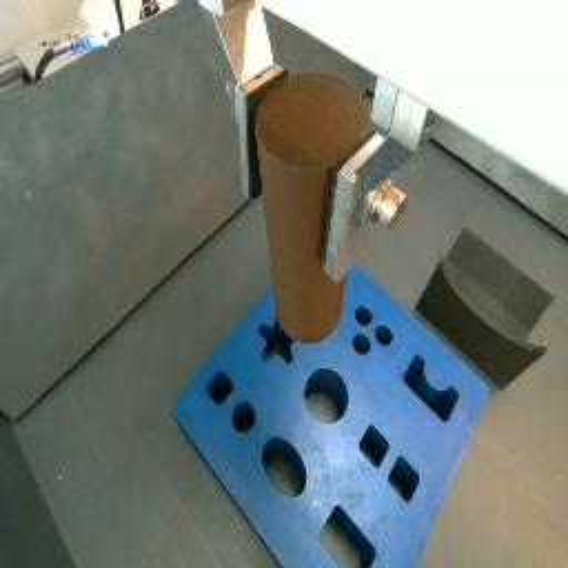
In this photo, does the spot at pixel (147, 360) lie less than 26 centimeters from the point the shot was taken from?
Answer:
No
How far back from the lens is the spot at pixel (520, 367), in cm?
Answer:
36.5 centimeters
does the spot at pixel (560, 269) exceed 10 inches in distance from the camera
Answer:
Yes
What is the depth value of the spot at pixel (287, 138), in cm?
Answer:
12.1 centimeters
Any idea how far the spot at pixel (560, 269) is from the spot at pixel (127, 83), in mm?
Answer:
590 millimeters
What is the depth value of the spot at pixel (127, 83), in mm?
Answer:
399 millimeters
